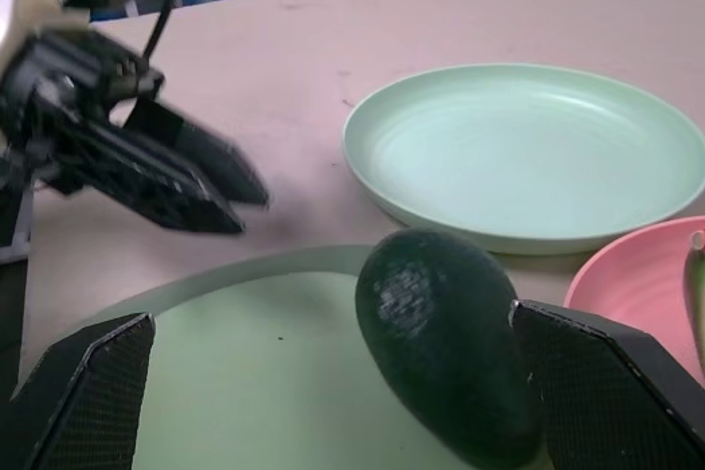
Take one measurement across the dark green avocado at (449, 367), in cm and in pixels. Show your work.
Real size ~ 8.3 cm
Opposite edges: (420, 230), (469, 461)
Size in the image = sqrt((469 - 420)**2 + (461 - 230)**2) = 236 px
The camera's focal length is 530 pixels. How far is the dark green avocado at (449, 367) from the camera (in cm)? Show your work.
Depth = focal length * real size / size in the image = 530 * 8.3 / 236 = 18.6 cm
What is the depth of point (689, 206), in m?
0.256
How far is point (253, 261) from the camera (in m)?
0.270
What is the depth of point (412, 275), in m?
0.183
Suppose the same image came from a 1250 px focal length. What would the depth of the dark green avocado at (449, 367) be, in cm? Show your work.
Depth = focal length * real size / size in the image = 1250 * 8.3 / 236 = 44.0 cm
